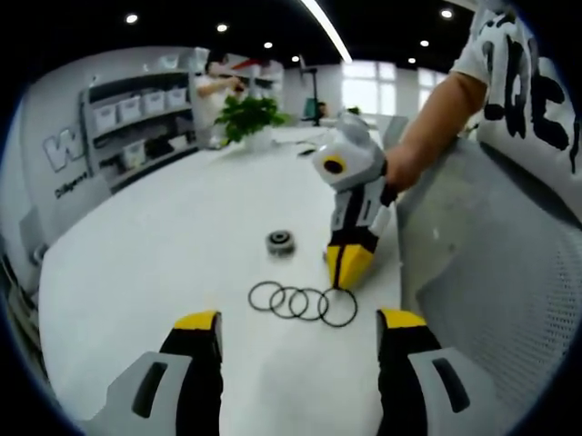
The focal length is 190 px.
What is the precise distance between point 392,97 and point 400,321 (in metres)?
5.36

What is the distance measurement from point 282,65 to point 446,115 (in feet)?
17.38

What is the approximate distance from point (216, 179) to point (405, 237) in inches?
22.13

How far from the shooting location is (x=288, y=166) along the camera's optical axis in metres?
0.63

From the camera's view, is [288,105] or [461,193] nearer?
[461,193]

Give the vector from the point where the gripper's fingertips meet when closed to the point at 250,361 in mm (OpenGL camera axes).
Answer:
(-47, -71, -29)

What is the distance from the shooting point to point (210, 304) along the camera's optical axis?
200 mm

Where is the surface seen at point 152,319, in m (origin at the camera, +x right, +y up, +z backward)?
(-0.182, -0.122, -0.171)

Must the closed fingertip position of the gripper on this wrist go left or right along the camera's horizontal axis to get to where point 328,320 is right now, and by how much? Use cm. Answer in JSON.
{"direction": "right", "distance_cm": 3.0}

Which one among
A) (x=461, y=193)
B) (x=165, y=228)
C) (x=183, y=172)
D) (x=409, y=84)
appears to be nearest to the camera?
(x=461, y=193)

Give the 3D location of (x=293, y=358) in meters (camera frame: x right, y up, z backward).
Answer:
(-0.003, -0.126, -0.148)

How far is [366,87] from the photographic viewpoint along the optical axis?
12.502ft

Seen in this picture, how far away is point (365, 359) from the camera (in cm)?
14.0

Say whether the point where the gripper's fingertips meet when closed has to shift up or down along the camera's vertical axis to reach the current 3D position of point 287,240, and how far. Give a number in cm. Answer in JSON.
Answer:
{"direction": "up", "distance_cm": 3.4}

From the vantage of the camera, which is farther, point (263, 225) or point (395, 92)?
point (395, 92)

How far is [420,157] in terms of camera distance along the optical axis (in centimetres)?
23.3

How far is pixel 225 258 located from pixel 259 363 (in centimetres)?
16.5

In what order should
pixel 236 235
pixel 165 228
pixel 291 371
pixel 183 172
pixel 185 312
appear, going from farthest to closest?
pixel 183 172 > pixel 165 228 > pixel 236 235 > pixel 185 312 > pixel 291 371

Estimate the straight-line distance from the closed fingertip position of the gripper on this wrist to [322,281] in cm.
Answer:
11.6

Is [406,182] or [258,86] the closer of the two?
[406,182]

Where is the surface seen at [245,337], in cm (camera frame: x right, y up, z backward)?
(-5.2, -11.6, -16.7)

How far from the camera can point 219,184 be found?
0.54m

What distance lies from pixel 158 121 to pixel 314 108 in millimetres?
2124

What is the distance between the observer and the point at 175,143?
2037mm

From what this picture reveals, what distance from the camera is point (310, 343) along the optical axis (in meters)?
0.16

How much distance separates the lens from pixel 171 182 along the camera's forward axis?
641 millimetres

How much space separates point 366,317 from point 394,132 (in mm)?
1041
